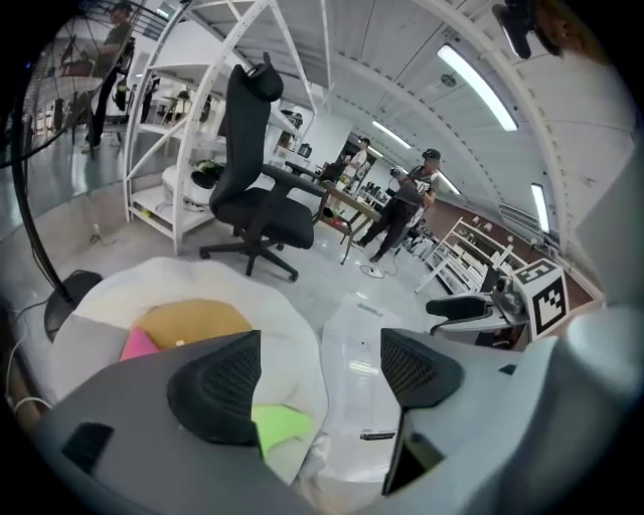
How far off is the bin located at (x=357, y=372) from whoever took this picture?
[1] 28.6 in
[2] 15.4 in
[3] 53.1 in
[1]

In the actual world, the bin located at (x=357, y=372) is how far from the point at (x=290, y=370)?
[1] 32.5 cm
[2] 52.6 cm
[2]

